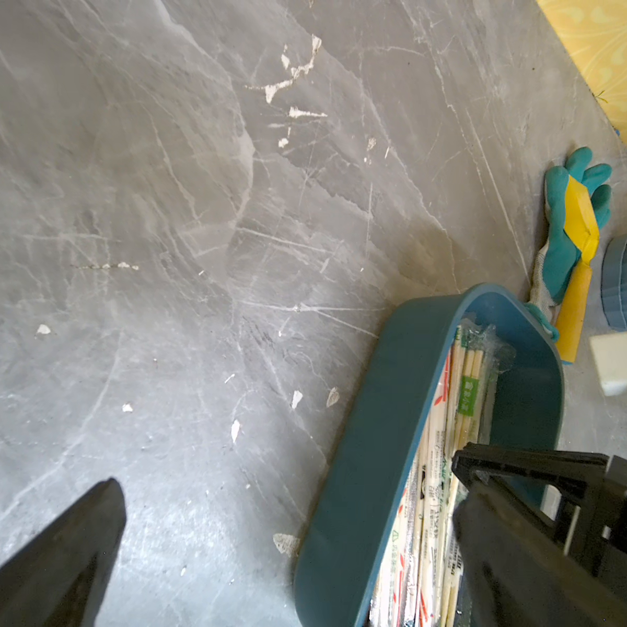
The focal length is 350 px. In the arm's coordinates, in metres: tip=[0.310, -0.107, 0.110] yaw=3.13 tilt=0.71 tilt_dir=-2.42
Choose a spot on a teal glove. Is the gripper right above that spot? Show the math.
Teal glove: pixel (557, 257)
Spot straight below the gripper: (177, 408)
Offset right in the picture ≈ 0.402 m
Offset up in the picture ≈ 0.093 m
Picture right, in the arm's axes = (cos(yaw), sin(yaw)) = (cos(3.13), sin(3.13)) = (-1.000, 0.012)
Picture up, in the arm's axes = (-sin(yaw), cos(yaw)) = (-0.012, -1.000)
Move = offset right · picture right + offset up · picture up = 0.402 · (-1.000, 0.012) + 0.093 · (-0.012, -1.000) = (-0.403, -0.088) m
Goal = tip + move = (0.310, -0.107) + (-0.403, -0.088) = (-0.093, -0.195) m
Distance to move = √((-0.403)² + (-0.088)²) = 0.412 m
Lined up (within 0.02 m)? 0.412 ≥ 0.02, so no
